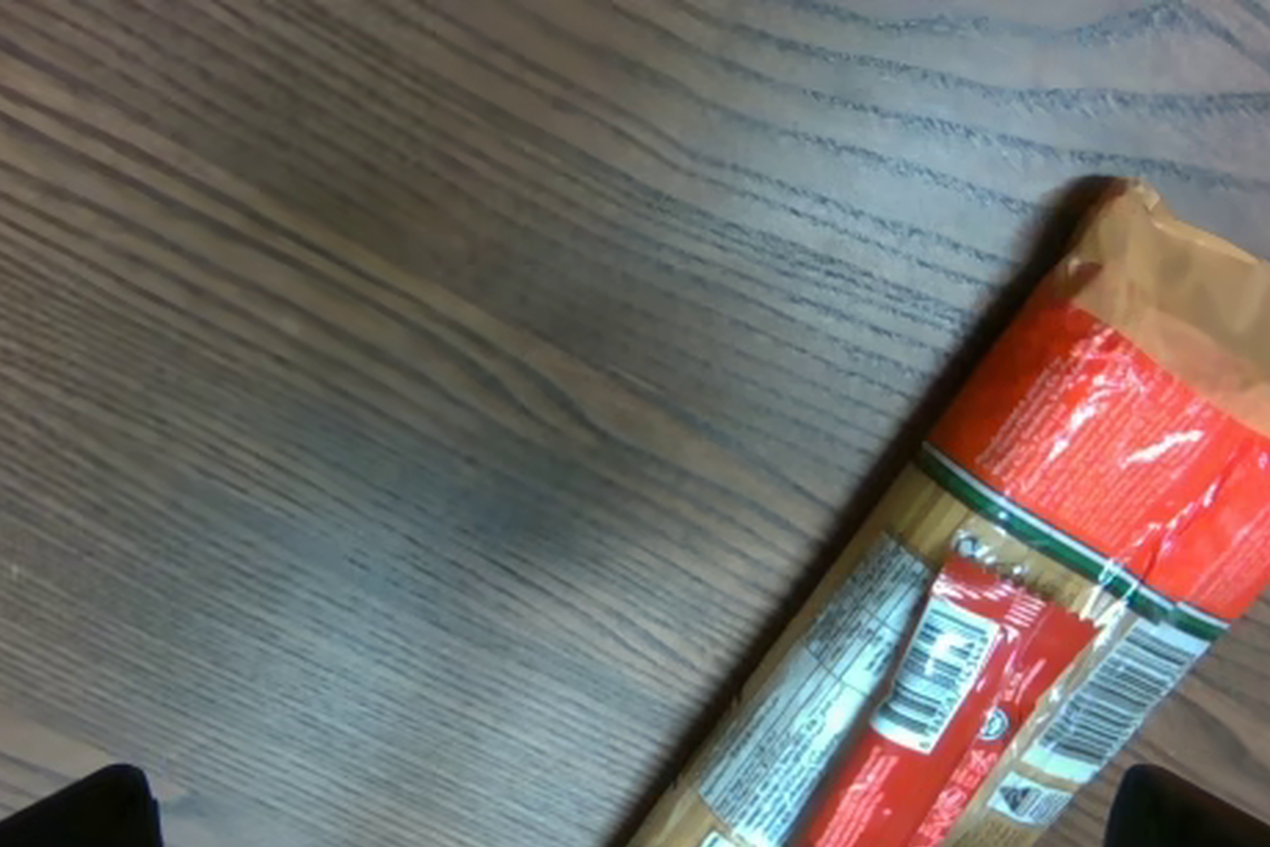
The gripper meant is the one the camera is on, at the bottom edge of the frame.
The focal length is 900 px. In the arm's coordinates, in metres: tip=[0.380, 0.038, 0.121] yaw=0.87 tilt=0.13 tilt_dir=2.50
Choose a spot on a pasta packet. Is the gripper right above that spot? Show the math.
Pasta packet: at (945, 663)
Spot straight below the gripper: (621, 468)
Offset right in the picture ≈ 0.070 m
Offset up in the picture ≈ -0.031 m
Picture right, in the arm's axes = (cos(yaw), sin(yaw)) = (cos(0.87), sin(0.87)) = (0.645, 0.764)
Picture up, in the arm's axes = (-sin(yaw), cos(yaw)) = (-0.764, 0.645)
Move = offset right · picture right + offset up · picture up = 0.070 · (0.645, 0.764) + (-0.031) · (-0.764, 0.645) = (0.069, 0.033) m
Target = tip + move = (0.380, 0.038) + (0.069, 0.033) = (0.449, 0.071) m
Distance to move = √(0.069² + 0.033²) = 0.076 m
Lined up (within 0.02 m)? 0.076 ≥ 0.02, so no
